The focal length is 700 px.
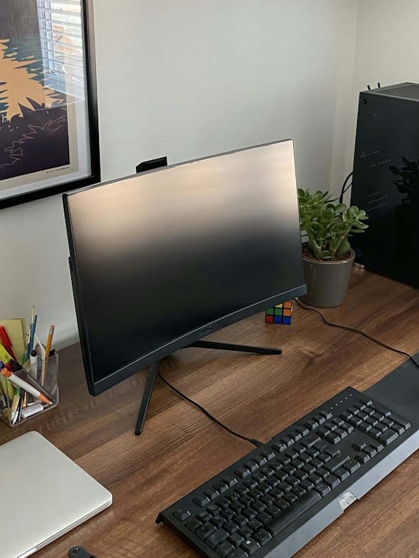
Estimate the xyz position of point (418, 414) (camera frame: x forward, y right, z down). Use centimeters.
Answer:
(137, 39, 25)

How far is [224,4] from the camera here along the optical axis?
1616 millimetres

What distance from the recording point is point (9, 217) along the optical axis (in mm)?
1379

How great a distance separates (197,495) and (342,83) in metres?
1.36

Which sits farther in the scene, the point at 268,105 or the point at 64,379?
the point at 268,105

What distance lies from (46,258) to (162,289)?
0.30 m

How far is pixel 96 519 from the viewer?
1.13 metres

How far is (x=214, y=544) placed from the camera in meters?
1.05

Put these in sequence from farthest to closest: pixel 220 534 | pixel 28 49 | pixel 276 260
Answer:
1. pixel 276 260
2. pixel 28 49
3. pixel 220 534

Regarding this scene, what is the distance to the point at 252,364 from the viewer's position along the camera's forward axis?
4.95 feet

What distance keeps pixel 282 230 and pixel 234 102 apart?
16.1 inches

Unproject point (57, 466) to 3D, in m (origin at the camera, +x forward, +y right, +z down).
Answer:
(1.20, -0.25, 0.31)

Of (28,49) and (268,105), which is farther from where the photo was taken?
(268,105)

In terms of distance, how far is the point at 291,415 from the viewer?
1352 millimetres

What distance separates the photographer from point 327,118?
6.74 ft

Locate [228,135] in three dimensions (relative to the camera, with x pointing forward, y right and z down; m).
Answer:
(1.76, 0.05, -0.36)

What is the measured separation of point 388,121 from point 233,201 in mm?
577

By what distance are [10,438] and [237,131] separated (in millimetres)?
928

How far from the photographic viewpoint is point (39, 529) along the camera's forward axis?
1.08 m

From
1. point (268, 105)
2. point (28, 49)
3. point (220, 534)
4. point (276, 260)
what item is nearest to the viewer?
point (220, 534)

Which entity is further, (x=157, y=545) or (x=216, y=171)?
(x=216, y=171)

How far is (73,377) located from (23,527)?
404 millimetres

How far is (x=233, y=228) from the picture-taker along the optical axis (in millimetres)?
1434
